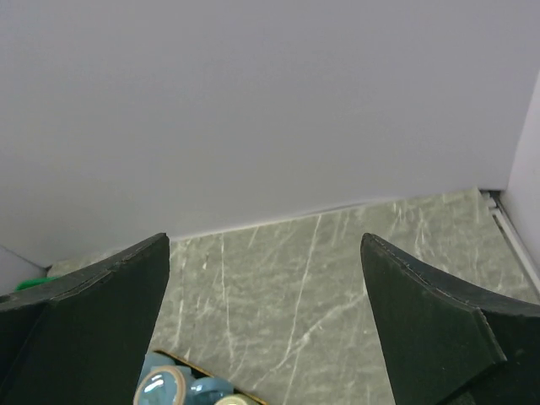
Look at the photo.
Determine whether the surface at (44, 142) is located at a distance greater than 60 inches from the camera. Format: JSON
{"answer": false}
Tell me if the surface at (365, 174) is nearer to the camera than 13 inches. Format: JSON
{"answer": false}
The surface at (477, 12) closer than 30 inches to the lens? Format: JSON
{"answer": true}
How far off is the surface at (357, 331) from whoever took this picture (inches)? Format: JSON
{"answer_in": 22.0}
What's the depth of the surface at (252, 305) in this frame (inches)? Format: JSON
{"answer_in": 25.7}
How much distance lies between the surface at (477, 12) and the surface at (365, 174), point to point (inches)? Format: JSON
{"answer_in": 12.5}
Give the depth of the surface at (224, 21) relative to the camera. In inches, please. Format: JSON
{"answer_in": 18.0}
